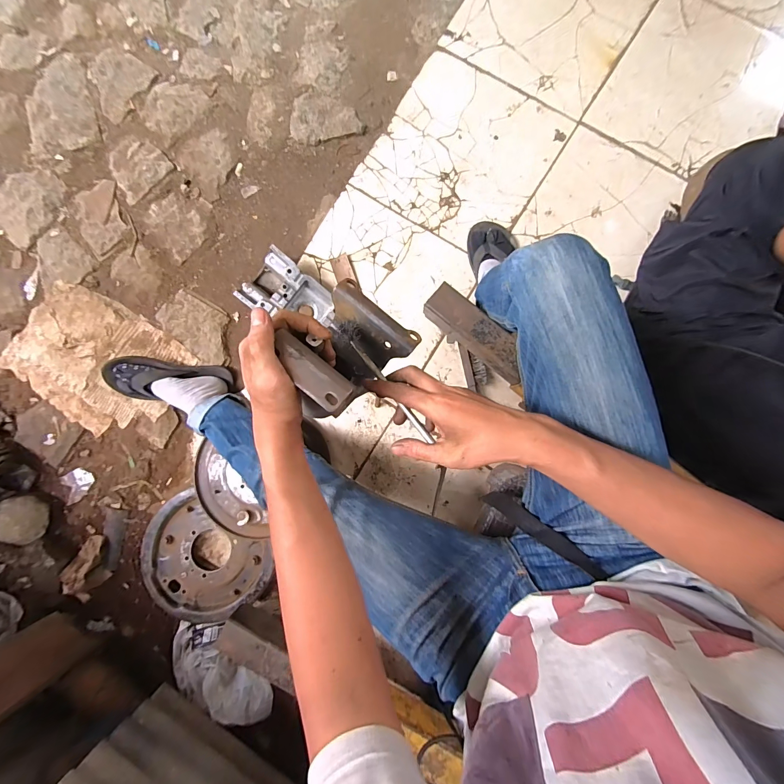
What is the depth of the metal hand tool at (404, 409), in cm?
36.1
